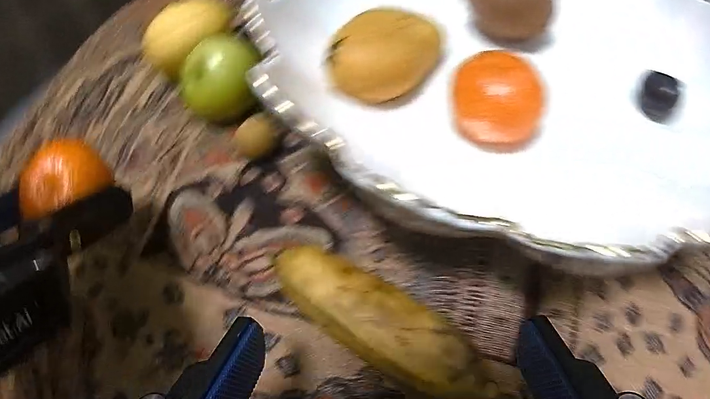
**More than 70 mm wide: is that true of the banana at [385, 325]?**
No.

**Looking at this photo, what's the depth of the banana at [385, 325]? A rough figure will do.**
13 cm.

